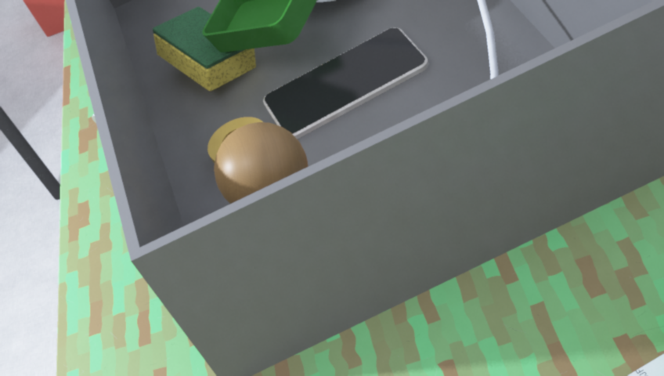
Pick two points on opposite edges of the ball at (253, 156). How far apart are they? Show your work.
Physical size ≈ 6.6 cm
Endpoints: (215, 175), (294, 137)
Size in pixels = √((294 − 215)² + (175 − 137)²) = 88 px
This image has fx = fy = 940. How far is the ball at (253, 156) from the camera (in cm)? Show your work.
Depth = focal length × physical size ÷ size in pixels = 940 × 6.6 ÷ 88 = 70.5 cm
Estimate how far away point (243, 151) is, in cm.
69.4
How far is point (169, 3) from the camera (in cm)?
113.0
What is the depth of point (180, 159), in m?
0.94
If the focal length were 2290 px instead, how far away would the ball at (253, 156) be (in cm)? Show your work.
Depth = focal length × physical size ÷ size in pixels = 2290 × 6.6 ÷ 88 = 171.8 cm
